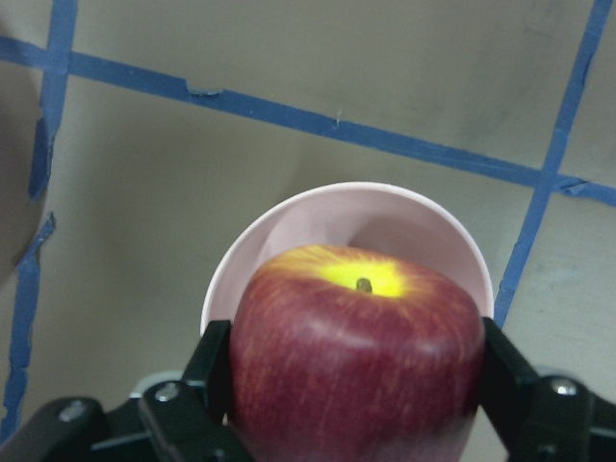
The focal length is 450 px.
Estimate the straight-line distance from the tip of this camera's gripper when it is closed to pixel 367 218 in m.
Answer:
0.07

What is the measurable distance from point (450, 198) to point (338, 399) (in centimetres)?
14.7

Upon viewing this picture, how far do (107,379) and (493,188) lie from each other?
22.0 cm

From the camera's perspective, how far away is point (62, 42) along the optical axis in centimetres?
19.0

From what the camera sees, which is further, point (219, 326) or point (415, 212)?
point (415, 212)

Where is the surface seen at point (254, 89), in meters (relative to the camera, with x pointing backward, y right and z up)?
(-0.206, -0.028, 0.064)

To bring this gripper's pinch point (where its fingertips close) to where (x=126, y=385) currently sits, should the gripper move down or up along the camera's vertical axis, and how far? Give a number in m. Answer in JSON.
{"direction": "down", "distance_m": 0.041}

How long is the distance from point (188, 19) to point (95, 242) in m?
0.11

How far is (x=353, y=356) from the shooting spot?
0.11 meters

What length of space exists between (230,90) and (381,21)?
76mm

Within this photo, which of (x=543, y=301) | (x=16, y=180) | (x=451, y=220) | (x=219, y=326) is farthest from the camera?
(x=543, y=301)

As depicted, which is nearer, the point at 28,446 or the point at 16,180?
the point at 28,446

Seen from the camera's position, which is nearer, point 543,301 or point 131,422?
point 131,422

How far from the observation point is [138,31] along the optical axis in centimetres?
19.3

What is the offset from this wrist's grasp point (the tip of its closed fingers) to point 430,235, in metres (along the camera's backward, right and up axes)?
(-0.035, 0.038, 0.036)

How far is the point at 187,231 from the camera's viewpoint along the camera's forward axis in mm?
216

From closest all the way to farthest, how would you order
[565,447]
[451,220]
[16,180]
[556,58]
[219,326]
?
1. [565,447]
2. [219,326]
3. [451,220]
4. [16,180]
5. [556,58]

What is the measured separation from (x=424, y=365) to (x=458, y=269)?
0.09 m

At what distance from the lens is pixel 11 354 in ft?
0.71

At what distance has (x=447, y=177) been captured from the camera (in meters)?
0.23

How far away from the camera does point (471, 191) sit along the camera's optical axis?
0.761ft

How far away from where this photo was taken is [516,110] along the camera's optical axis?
0.740 feet

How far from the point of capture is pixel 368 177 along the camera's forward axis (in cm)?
22.2

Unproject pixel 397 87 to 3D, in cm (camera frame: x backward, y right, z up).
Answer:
(-21.5, 3.9, 6.8)

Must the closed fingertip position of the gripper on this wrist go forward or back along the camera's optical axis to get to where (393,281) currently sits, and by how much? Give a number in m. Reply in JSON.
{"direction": "back", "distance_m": 0.019}

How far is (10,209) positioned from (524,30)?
0.835 ft

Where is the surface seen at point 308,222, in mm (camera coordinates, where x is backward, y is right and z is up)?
(-203, -3, 3)
